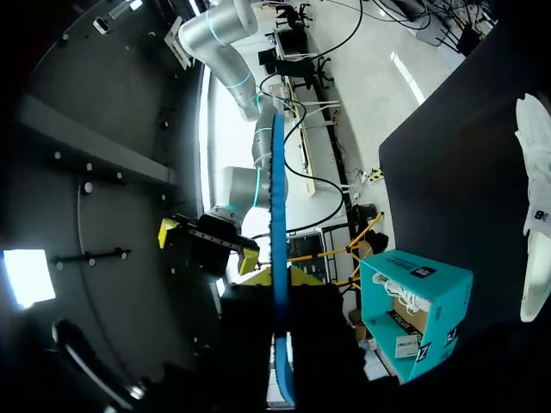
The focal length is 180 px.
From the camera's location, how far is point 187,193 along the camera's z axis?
3.03m

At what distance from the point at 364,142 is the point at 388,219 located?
104.8cm

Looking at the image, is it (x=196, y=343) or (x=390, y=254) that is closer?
(x=390, y=254)

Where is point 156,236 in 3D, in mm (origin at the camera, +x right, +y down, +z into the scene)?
(-2078, 572, 2502)

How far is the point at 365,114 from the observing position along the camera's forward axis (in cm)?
189.2

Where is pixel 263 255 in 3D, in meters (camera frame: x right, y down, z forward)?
(-0.270, 0.916, 2.994)

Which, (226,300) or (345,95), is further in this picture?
(345,95)

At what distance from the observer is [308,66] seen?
2498 millimetres

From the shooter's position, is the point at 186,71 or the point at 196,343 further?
the point at 186,71

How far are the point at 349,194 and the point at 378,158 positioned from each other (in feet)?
4.02

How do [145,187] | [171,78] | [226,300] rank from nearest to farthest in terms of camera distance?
[226,300], [145,187], [171,78]

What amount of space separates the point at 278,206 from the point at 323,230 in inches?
105.56

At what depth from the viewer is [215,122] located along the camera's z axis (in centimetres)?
332.2

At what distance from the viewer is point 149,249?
2281mm

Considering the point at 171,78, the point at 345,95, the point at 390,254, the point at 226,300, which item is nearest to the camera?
the point at 226,300

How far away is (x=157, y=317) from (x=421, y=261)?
3315 millimetres

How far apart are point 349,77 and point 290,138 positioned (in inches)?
62.58

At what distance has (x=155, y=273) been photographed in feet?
7.48

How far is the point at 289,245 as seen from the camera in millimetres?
2706

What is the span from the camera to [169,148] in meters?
3.00

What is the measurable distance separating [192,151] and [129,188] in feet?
4.74

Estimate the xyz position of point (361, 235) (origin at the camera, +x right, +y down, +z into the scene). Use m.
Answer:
(1.073, 0.437, 2.199)

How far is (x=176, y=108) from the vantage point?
10.191ft
